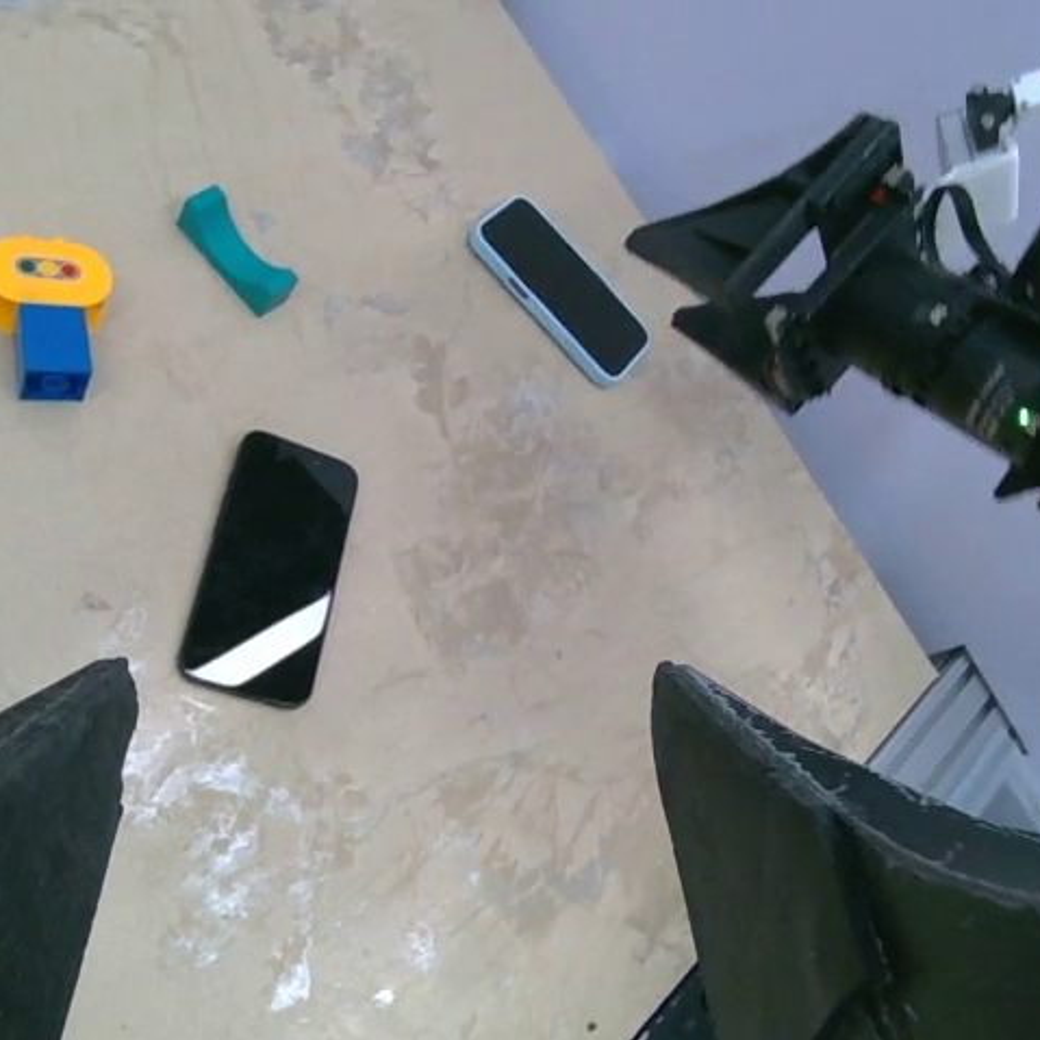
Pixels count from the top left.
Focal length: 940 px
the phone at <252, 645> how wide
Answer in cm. The physical width of the phone at <252, 645> comes out to 6.9 cm.
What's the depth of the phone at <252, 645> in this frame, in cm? The distance from the camera to the phone at <252, 645> is 47.8 cm.
